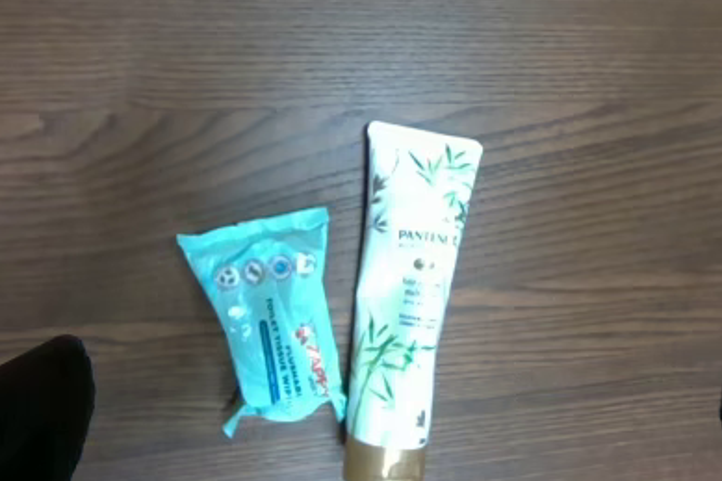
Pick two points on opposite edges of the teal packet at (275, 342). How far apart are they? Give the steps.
True size ≈ 11.7 cm
Opposite edges: (251, 222), (291, 421)
Size in the image = √((291 − 251)² + (421 − 222)²) = 203 px
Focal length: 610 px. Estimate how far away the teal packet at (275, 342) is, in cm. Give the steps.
Depth = focal length × true size ÷ size in the image = 610 × 11.7 ÷ 203 = 35.2 cm
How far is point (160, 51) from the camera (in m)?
0.363
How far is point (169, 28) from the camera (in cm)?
36.4
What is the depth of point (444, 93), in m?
0.399
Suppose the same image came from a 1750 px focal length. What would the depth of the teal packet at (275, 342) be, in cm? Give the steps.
Depth = focal length × true size ÷ size in the image = 1750 × 11.7 ÷ 203 = 100.9 cm
